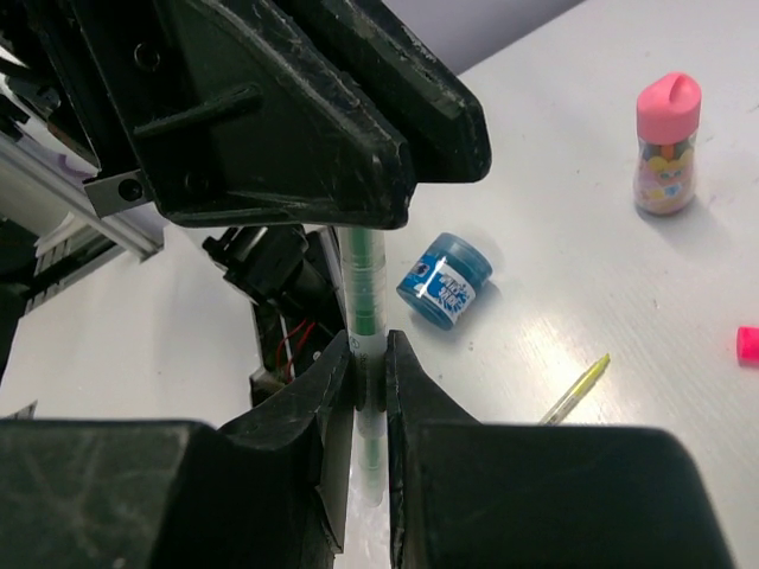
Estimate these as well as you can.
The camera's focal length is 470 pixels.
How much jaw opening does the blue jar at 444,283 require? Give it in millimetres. around 77 millimetres
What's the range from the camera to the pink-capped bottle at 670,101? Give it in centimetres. around 33.1 centimetres
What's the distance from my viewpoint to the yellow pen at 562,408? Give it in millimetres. around 375 millimetres
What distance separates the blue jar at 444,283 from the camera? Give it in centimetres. around 41.5 centimetres
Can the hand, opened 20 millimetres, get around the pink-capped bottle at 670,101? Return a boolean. false
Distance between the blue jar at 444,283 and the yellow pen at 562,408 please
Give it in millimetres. around 142 millimetres
